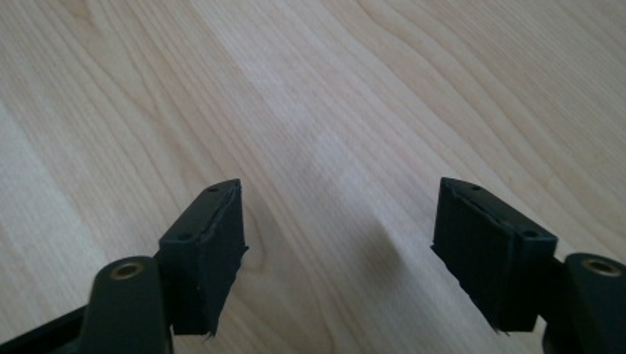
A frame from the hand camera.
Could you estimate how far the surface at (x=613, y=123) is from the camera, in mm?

Roughly 160 mm

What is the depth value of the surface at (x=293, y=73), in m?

Roughly 0.136 m

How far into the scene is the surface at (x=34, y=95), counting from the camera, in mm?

Roughly 114 mm

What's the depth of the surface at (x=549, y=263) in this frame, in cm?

Roughly 6.3 cm

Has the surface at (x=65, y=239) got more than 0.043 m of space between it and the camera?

Yes

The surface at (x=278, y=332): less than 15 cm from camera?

Yes

